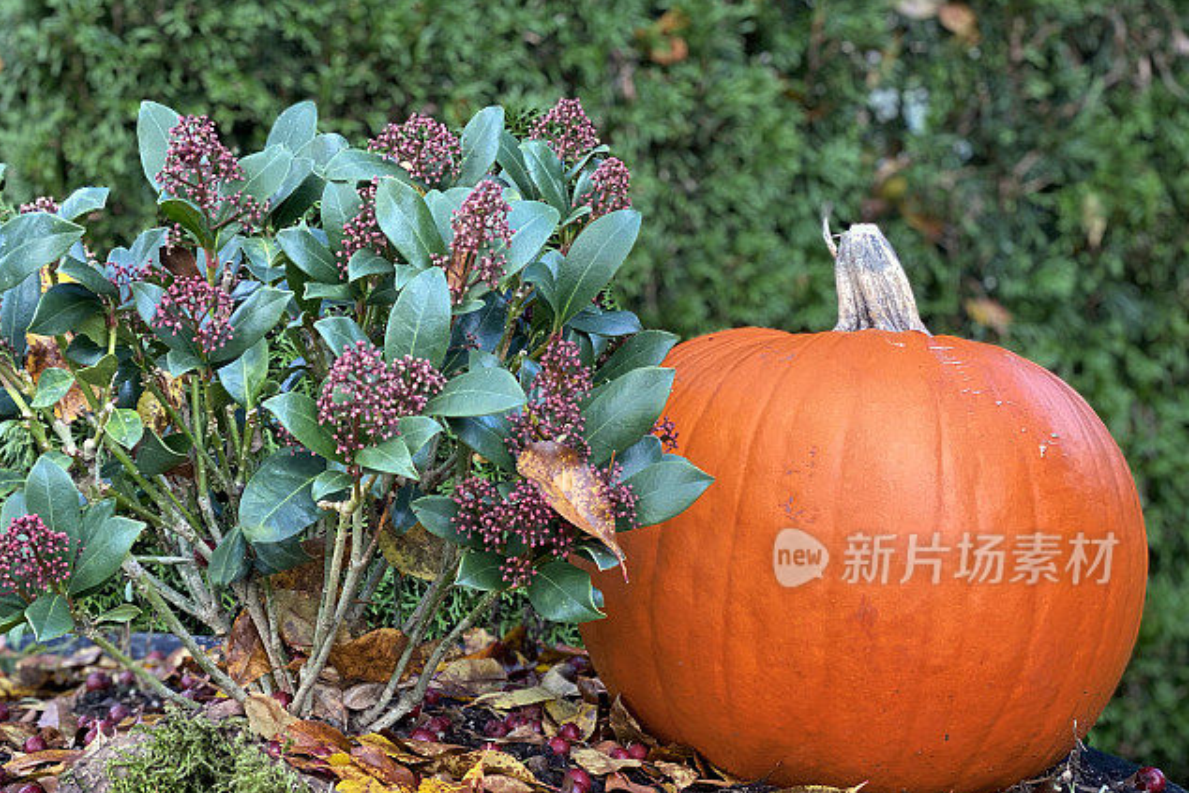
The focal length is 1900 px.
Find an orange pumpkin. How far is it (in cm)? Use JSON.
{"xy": [880, 557], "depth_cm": 85.1}
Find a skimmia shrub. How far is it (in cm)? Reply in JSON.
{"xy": [257, 387], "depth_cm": 80.1}
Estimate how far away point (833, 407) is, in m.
0.865
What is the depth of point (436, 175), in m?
0.822
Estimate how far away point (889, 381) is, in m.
0.872
